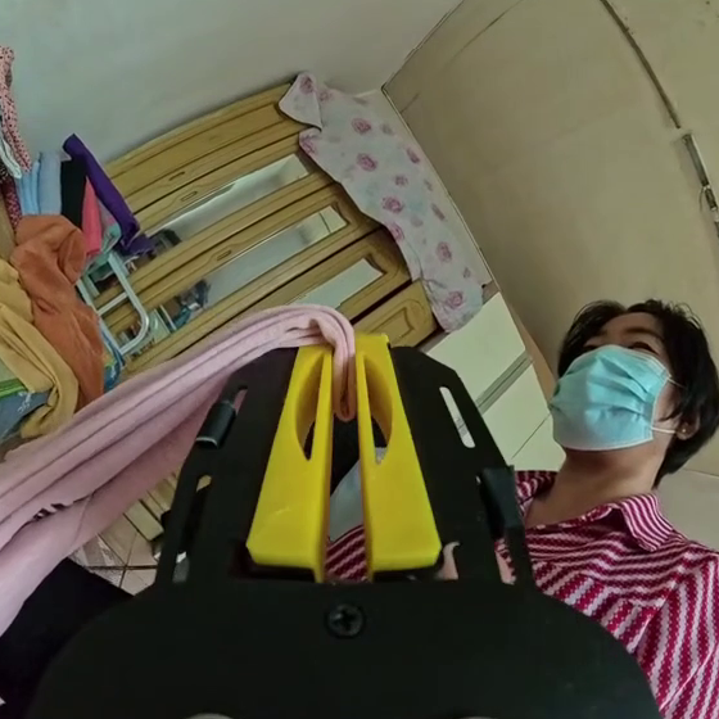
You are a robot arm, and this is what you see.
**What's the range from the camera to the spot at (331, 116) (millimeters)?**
It's 1880 mm away.

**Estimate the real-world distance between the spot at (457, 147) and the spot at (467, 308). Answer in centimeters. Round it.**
Looks like 139 cm.

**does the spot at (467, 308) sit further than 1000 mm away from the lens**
yes

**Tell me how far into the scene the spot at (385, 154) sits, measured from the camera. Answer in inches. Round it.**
79 in from the camera.

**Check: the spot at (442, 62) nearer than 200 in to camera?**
yes

